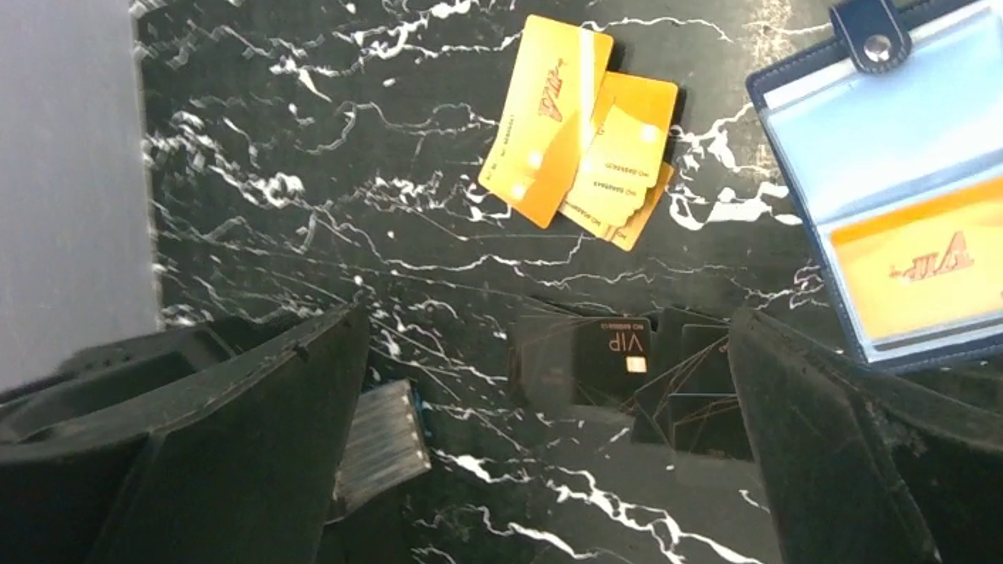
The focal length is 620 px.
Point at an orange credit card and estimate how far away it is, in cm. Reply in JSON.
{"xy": [965, 256], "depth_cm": 26.2}
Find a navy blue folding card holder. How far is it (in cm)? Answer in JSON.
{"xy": [902, 110], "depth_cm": 25.5}
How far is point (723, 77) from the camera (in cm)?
30.9
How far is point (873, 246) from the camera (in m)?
0.278
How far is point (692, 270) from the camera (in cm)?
33.1
